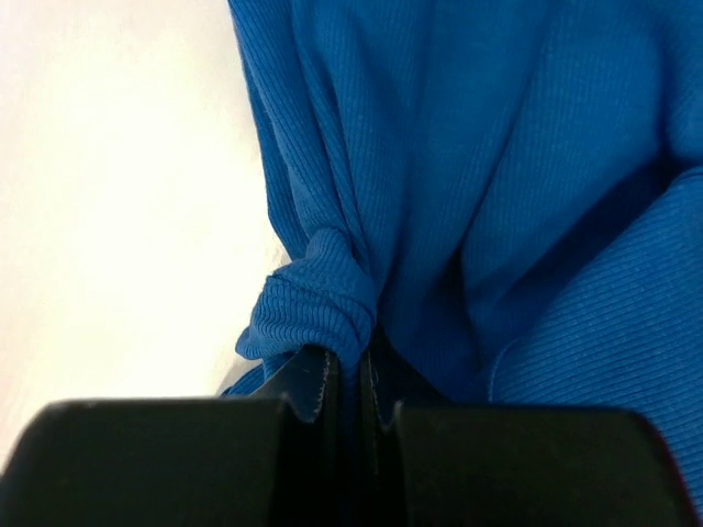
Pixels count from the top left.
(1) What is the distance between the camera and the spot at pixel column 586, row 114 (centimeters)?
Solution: about 12.7 centimeters
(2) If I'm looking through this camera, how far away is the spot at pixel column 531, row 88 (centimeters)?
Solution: about 12.9 centimeters
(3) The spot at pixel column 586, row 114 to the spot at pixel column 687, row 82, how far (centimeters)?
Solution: about 2.8 centimeters
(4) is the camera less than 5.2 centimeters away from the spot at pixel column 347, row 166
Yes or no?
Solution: no
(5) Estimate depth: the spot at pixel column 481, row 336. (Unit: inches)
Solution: about 5.3 inches
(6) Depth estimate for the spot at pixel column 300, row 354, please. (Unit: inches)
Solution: about 4.1 inches
